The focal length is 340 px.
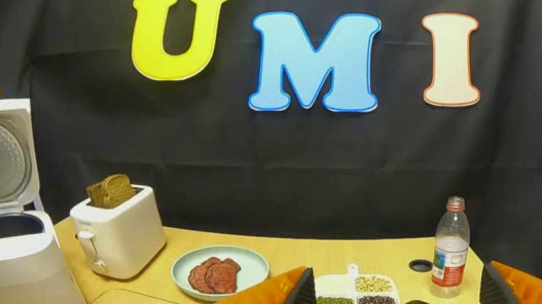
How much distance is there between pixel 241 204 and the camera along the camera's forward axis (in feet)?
3.15

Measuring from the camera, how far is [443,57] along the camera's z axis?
0.76 m

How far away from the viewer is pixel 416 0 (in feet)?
2.53

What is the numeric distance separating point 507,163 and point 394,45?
492 mm

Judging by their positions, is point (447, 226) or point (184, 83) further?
point (184, 83)

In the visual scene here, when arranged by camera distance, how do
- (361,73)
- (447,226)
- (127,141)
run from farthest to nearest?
(127,141)
(361,73)
(447,226)

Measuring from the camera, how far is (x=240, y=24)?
0.89 m

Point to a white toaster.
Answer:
(117, 232)

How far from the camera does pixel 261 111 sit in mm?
908

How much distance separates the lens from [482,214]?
77.4 cm

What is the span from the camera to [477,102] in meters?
0.76

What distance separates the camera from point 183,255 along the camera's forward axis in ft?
2.29

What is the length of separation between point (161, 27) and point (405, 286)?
39.69 inches

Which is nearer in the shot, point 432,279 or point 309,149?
point 432,279

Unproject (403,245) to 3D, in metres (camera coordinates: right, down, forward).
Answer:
(0.293, 0.256, 0.697)

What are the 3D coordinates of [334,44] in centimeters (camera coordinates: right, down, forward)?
(15.9, -32.8, 83.7)

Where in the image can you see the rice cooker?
[16,266]

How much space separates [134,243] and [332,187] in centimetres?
54.6

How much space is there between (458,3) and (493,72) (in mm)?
256
